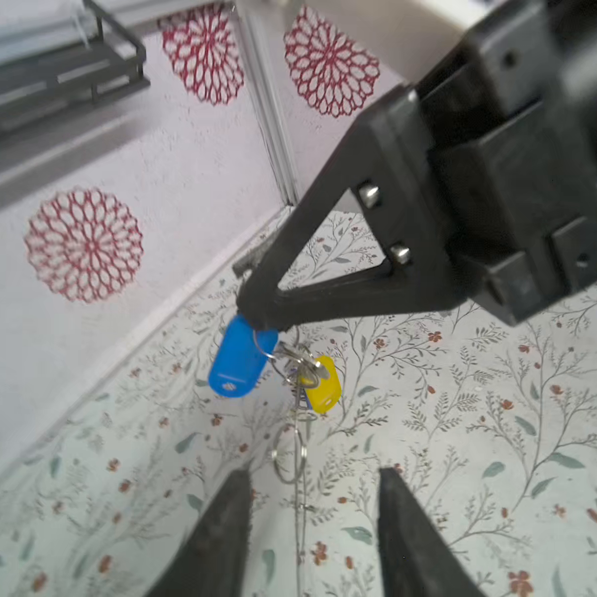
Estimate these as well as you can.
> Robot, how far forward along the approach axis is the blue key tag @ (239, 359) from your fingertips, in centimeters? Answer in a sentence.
The remaining forward travel before the fingers are even with the blue key tag @ (239, 359) is 5.6 centimeters.
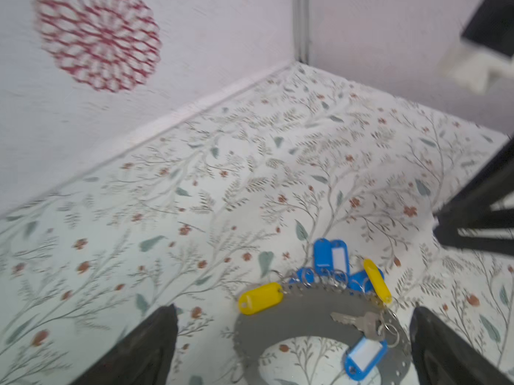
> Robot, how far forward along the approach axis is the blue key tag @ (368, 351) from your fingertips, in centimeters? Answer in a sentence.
The remaining forward travel before the fingers are even with the blue key tag @ (368, 351) is 8.1 centimeters.
